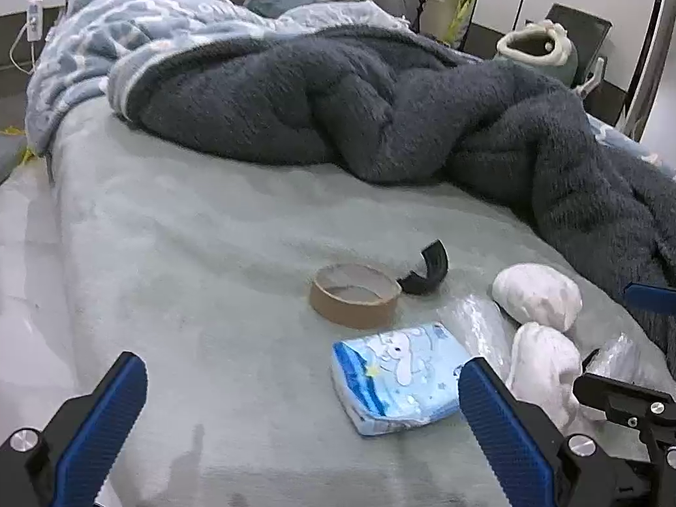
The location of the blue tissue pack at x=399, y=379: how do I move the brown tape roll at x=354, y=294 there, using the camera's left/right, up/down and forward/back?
1.9 centimetres to the right, 4.0 centimetres down and 4.5 centimetres back

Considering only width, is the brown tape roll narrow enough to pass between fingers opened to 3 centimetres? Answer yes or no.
No

